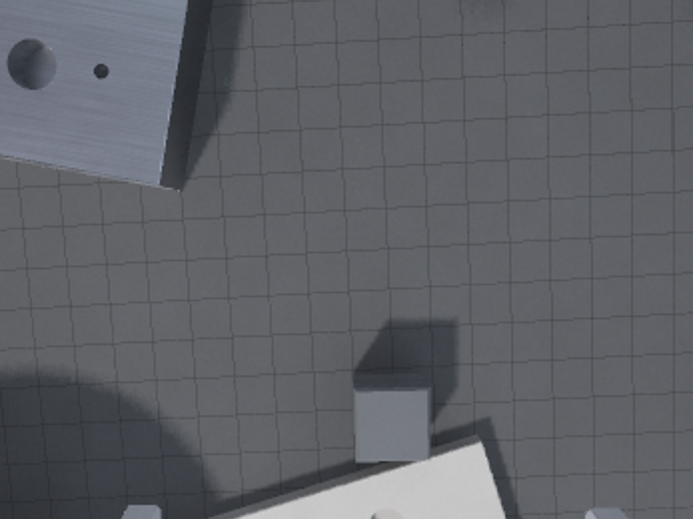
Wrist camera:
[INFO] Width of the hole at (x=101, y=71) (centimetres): 0.5
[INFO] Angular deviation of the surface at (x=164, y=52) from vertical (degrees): 90
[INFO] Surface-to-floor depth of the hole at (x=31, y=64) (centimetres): 1.4
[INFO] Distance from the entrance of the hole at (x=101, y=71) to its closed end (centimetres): 0.8
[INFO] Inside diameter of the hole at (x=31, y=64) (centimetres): 1.7
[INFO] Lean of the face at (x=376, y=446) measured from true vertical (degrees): 90
